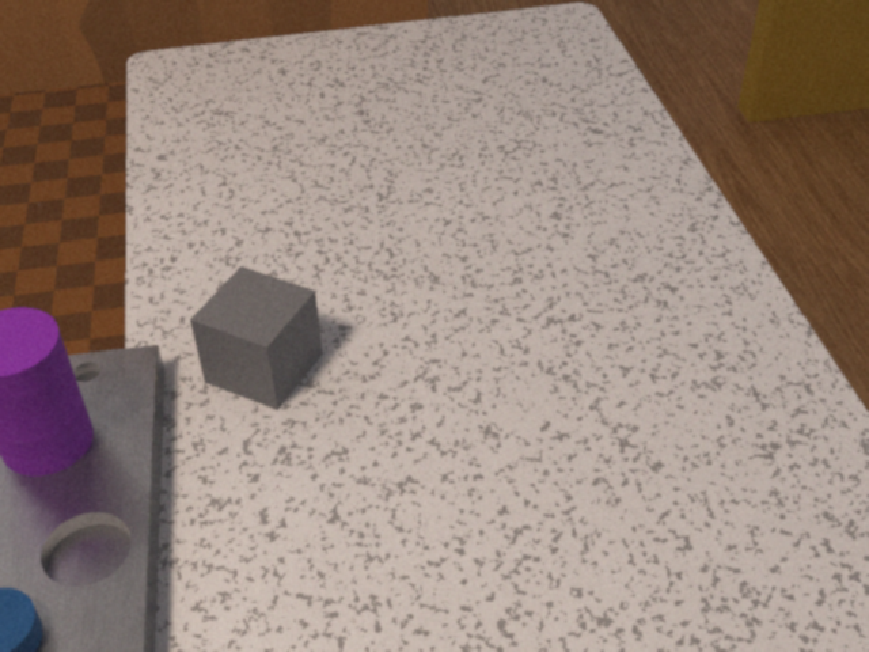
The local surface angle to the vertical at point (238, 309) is 90 deg.
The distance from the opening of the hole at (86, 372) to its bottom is 0.5 centimetres.
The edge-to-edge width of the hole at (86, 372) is 1.2 centimetres.
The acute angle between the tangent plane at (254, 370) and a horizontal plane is 90 deg.
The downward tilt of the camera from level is 43 deg.
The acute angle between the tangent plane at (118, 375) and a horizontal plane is 0 deg.
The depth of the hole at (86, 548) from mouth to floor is 0.8 centimetres.
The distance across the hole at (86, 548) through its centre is 3.4 centimetres.
